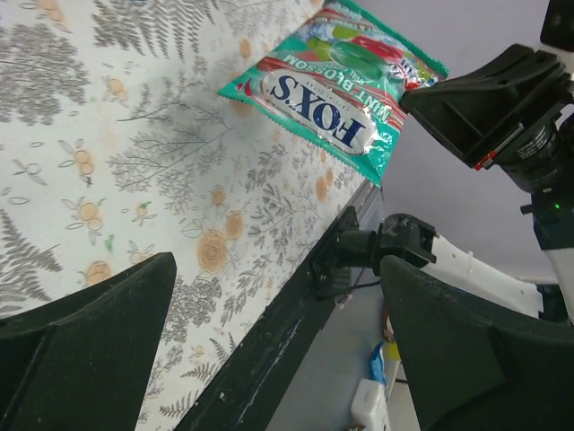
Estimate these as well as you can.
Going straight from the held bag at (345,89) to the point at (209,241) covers 0.182 meters.
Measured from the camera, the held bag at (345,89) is 0.261 meters away.
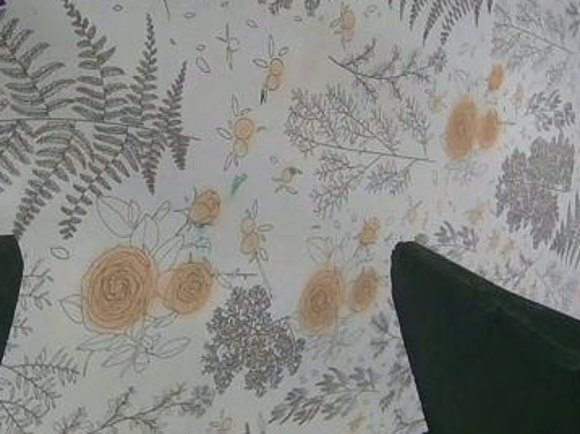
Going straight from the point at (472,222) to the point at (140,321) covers 0.305 meters.
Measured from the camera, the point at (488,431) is 0.104 meters away.
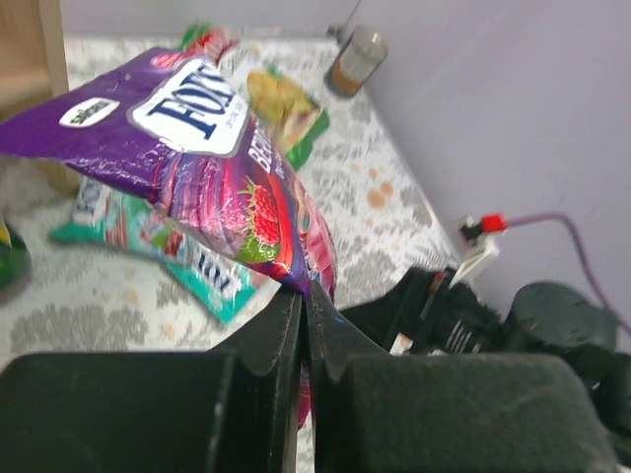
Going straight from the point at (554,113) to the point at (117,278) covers 0.658 meters.
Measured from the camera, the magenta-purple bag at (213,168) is 0.113 meters away.
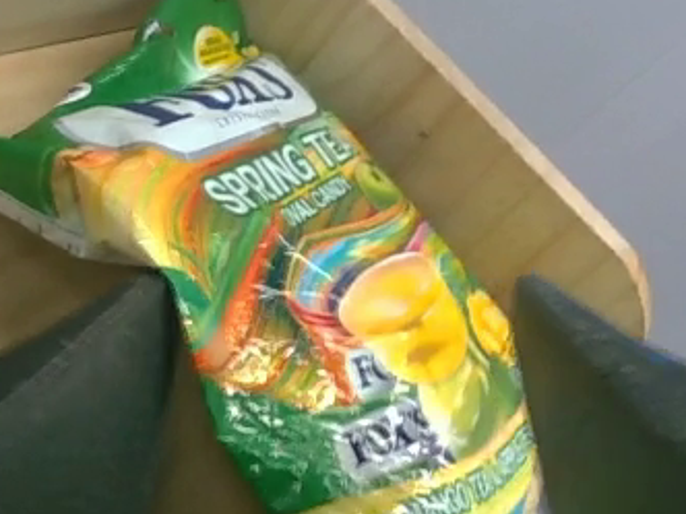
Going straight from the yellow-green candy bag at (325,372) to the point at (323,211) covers 0.048 meters.
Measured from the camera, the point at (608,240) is 0.236 meters away.
